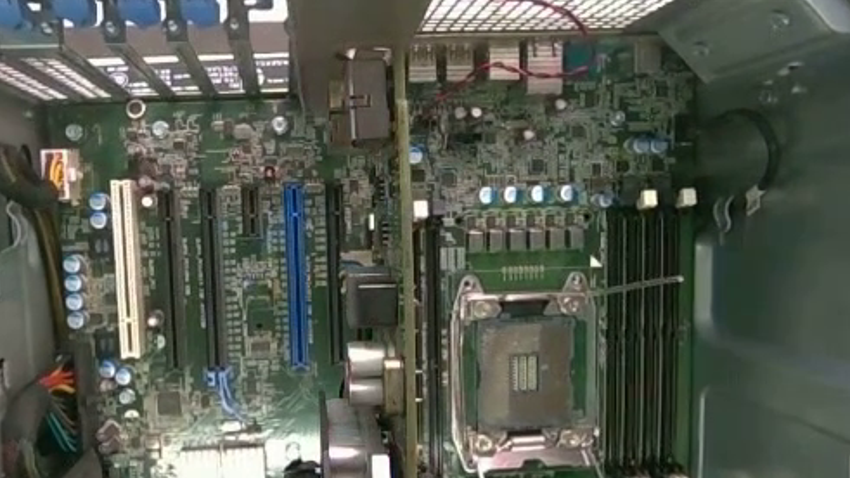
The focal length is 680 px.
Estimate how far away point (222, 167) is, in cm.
33.6
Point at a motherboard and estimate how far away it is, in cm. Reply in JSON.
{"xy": [231, 238], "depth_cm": 33.8}
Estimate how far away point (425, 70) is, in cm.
32.1
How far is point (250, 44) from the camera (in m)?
0.237
